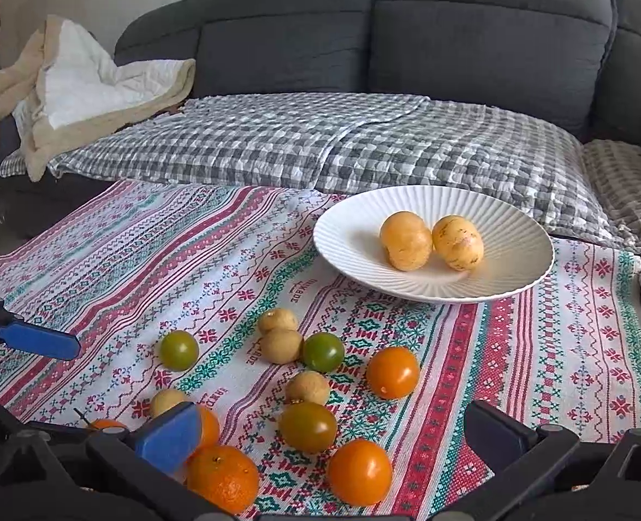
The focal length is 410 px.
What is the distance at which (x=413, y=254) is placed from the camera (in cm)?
33.0

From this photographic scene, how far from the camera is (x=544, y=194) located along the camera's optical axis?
0.396 metres

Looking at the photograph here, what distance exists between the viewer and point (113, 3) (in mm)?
1423

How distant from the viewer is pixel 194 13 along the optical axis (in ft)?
3.916

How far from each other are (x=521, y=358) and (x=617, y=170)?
1.620 feet

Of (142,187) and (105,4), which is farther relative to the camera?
(105,4)

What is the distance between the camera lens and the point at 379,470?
6.74 inches

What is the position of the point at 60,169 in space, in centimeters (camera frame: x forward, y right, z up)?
(84.4, -64.0, 24.4)

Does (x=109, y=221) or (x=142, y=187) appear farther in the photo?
(x=142, y=187)

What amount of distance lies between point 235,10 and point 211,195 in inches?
36.44

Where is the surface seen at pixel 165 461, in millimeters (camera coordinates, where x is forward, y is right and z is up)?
(95, -43, -53)

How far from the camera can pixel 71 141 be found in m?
0.920

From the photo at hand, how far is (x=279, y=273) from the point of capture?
0.360 metres

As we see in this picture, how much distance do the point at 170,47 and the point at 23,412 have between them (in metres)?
1.346

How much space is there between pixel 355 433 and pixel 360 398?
0.031m

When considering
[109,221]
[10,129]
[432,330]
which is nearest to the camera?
[432,330]

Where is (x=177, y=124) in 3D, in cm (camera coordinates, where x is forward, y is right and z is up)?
(76.5, -29.0, 28.4)

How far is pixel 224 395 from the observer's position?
0.245 m

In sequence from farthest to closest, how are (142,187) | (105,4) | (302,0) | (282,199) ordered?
1. (105,4)
2. (302,0)
3. (142,187)
4. (282,199)

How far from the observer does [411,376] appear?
0.230 m

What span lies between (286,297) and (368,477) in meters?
0.186

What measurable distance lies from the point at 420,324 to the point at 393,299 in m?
0.038

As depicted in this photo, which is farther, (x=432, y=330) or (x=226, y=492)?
(x=432, y=330)
